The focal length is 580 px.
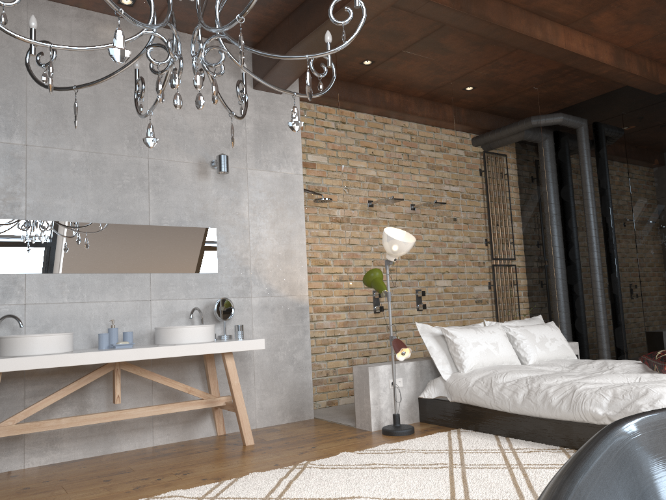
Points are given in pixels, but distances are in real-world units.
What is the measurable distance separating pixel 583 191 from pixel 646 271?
1.14 metres

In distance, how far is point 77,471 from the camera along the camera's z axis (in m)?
3.73

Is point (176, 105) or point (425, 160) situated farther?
point (425, 160)

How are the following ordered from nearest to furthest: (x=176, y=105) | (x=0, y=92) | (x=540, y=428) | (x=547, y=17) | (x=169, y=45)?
(x=169, y=45), (x=176, y=105), (x=540, y=428), (x=0, y=92), (x=547, y=17)

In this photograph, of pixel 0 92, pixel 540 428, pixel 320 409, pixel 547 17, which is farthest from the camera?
pixel 320 409

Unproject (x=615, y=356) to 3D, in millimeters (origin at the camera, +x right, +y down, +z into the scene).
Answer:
(3289, 1238, 6714)

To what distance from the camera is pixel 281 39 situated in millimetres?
4794

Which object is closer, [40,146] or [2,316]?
[2,316]

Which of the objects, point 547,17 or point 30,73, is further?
point 547,17

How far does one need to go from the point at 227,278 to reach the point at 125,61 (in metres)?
3.11

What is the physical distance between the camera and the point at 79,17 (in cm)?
443

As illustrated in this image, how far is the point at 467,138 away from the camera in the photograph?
584cm

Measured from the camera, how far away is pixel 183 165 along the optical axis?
4.76m

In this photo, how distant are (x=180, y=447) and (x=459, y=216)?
326cm

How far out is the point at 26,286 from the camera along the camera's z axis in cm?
401

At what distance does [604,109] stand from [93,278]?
5958 millimetres

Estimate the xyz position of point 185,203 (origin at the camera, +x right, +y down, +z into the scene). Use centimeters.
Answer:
(-121, -38, 473)

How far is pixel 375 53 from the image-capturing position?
526 cm

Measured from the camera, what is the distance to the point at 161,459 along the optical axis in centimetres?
392

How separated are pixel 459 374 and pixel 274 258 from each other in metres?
1.87

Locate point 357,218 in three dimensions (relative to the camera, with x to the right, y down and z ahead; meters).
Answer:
(0.21, -0.27, 4.92)

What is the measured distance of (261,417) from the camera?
16.1 feet

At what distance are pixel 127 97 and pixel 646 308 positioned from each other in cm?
576
